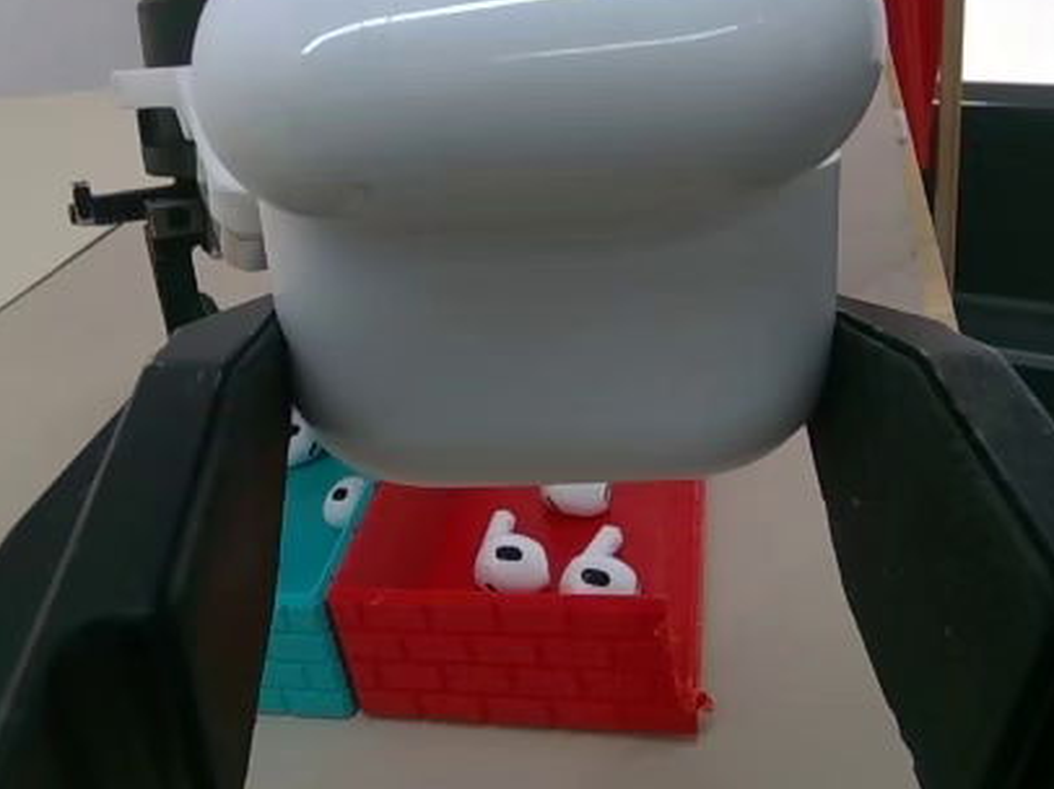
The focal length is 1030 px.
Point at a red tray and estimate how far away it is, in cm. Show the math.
Location: (442, 650)
Edge pixels: (333, 610), (699, 607)
Apparent size = sqrt((699 - 333)**2 + (610 - 607)**2) = 366 px
Real size ~ 7.8 cm
Depth = focal length * real size / apparent size = 1030 * 7.8 / 366 = 22.0 cm
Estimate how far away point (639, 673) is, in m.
0.196
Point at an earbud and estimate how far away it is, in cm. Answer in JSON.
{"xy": [512, 564], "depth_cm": 23.2}
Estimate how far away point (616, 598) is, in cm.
19.5
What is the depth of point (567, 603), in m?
0.196
